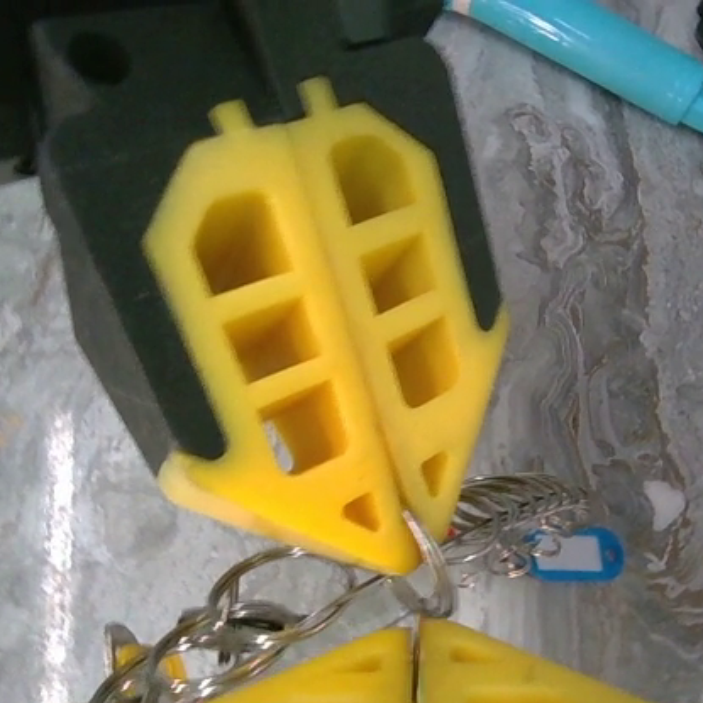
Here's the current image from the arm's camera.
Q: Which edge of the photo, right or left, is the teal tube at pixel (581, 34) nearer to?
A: Right.
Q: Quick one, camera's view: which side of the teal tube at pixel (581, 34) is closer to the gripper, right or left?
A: Left.
